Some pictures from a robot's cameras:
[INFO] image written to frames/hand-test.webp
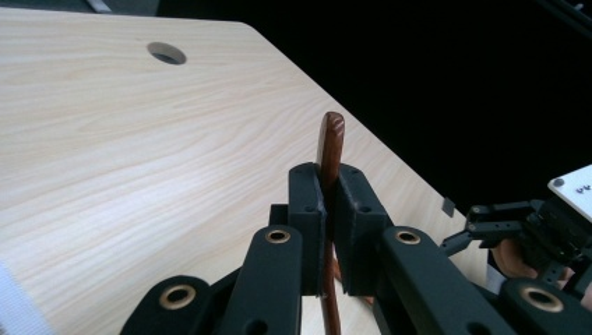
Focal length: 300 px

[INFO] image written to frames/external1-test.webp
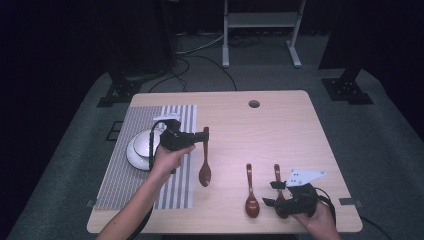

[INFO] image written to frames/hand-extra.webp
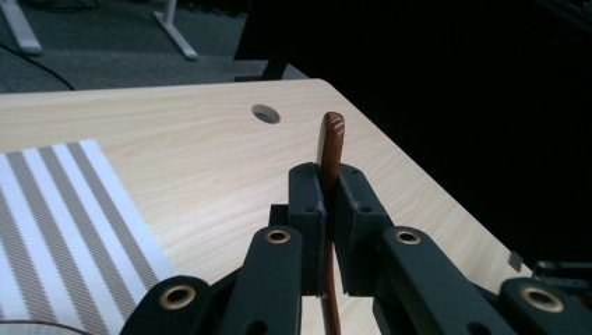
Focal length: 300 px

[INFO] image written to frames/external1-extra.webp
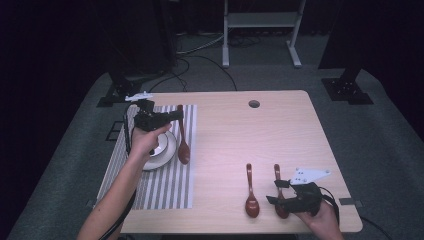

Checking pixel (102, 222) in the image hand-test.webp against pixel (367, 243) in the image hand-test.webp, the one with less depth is pixel (367, 243) in the image hand-test.webp.
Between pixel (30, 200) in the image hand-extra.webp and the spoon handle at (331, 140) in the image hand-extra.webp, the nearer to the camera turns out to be the spoon handle at (331, 140) in the image hand-extra.webp.
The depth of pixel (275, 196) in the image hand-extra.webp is 15.0 inches.
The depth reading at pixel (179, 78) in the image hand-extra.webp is 64.4 inches.
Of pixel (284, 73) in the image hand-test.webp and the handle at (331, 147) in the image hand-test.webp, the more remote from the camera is pixel (284, 73) in the image hand-test.webp.
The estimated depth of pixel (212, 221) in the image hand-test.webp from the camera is 10.5 inches.
